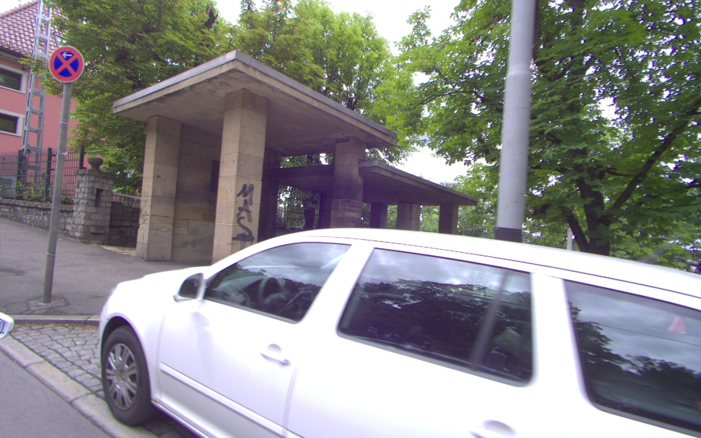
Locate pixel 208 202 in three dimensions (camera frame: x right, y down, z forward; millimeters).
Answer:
(-3508, -629, 8805)

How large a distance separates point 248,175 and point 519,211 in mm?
4189

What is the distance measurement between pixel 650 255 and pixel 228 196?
13.6 metres

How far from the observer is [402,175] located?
8.72 metres

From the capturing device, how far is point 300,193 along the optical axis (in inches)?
547

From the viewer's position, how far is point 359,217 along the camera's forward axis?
8241 millimetres

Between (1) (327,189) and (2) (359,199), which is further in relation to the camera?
(1) (327,189)

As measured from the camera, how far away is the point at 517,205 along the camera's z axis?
335cm

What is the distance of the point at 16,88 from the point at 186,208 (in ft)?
48.5

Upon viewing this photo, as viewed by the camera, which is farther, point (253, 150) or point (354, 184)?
point (354, 184)

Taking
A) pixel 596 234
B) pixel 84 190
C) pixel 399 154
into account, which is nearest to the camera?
pixel 596 234

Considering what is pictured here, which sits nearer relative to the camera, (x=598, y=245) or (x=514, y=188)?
(x=514, y=188)

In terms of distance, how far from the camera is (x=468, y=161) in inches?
442

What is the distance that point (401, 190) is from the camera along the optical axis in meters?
10.2

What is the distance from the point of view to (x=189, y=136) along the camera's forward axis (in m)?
8.39

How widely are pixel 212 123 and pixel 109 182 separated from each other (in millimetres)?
3829

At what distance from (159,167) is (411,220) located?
6429 mm

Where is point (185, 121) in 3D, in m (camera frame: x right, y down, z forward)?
(-3.65, -2.25, 7.87)

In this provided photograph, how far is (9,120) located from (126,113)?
44.9 feet

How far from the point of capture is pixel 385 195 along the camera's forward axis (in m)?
11.8

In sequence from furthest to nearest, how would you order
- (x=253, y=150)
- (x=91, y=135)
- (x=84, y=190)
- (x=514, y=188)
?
(x=91, y=135) > (x=84, y=190) > (x=253, y=150) > (x=514, y=188)

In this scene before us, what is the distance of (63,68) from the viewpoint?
4.25 m

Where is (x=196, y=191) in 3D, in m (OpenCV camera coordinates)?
(-3.70, -0.86, 8.58)
